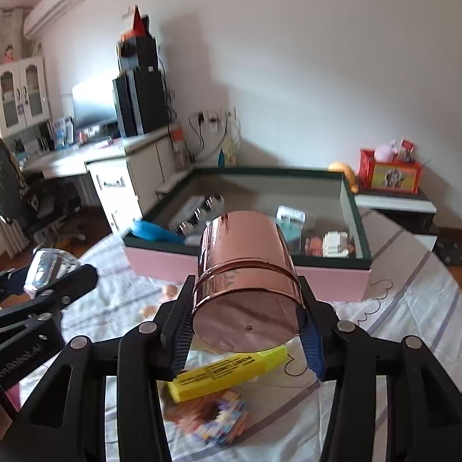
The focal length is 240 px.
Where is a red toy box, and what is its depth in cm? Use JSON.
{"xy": [389, 173], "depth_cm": 105.9}
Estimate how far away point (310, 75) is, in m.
1.09
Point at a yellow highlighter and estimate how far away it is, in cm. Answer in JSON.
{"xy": [230, 371], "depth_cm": 15.5}
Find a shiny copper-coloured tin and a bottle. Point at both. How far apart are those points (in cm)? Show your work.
Shiny copper-coloured tin: at (245, 263), depth: about 9.2 cm
Bottle: at (50, 265), depth: about 14.8 cm
Offset in the image plane: about 16.0 cm
Depth offset = 14.8 - 9.2 = 5.6 cm
Straight-line distance = sqrt(offset in the image plane^2 + depth offset^2) = sqrt(16.0^2 + 5.6^2) = 17.0 cm
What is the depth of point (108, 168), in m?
1.03
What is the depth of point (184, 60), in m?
1.17
